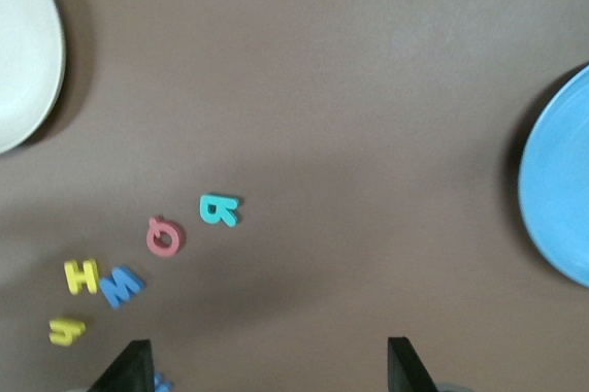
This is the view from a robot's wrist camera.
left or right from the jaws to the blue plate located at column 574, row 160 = Right
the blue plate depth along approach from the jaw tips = 16.1 cm
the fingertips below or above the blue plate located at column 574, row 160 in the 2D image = Below
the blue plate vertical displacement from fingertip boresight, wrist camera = 7.2 cm up
